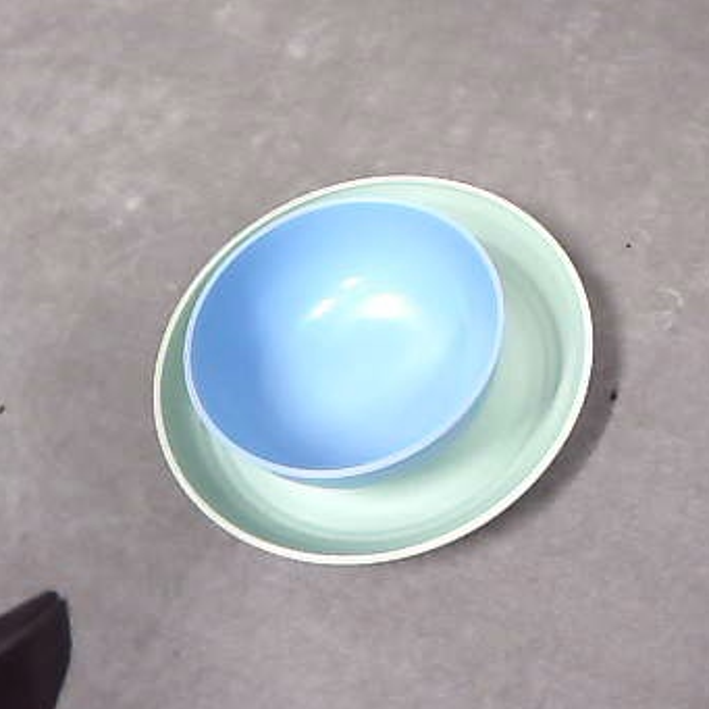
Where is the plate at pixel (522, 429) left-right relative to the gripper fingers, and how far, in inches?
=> Right 2.0 inches.
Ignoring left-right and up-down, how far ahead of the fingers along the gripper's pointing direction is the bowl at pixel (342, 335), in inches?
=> Approximately 13.0 inches.
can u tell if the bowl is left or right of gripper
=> Left.
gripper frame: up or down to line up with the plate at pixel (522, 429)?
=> Down.
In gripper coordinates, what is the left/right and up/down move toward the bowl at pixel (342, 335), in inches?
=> Left 1.2 inches / down 2.6 inches.
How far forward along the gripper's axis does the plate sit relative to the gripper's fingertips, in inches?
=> Approximately 10.9 inches.
